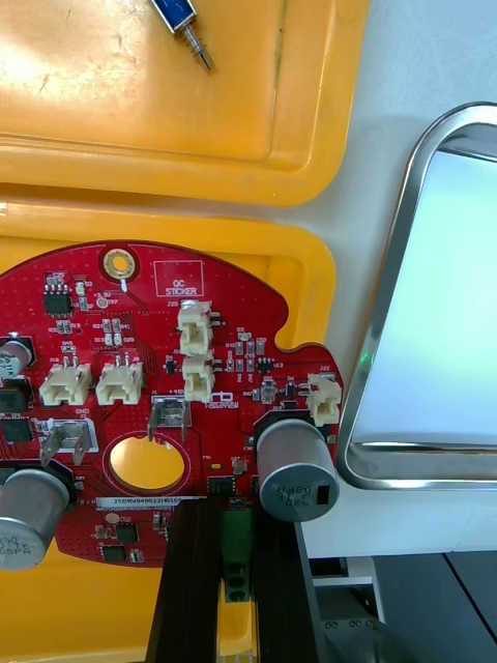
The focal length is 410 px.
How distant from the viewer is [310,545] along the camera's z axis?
0.36 metres

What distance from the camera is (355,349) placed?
291 millimetres

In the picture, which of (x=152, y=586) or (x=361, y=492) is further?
(x=361, y=492)

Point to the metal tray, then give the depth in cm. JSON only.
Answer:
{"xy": [376, 341], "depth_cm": 26.5}

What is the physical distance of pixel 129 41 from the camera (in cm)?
20.8

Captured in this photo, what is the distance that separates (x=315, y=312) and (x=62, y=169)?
131 millimetres

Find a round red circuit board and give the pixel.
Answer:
[156,382]

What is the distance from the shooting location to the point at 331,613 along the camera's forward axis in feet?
1.88

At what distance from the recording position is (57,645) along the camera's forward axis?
0.28 m

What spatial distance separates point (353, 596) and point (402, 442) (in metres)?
0.44

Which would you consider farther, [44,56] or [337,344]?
[337,344]

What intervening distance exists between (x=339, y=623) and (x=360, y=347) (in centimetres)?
49.8

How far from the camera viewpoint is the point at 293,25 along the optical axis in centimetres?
20.3

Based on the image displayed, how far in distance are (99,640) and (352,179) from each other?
0.35 m

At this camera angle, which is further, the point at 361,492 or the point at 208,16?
the point at 361,492

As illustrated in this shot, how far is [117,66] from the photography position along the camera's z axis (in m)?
0.21

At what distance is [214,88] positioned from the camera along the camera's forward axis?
0.22m

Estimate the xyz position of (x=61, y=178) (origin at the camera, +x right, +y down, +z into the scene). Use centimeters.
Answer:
(-7.3, -5.9, 16.8)

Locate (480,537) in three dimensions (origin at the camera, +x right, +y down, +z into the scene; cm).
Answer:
(23.4, 20.8, 38.8)
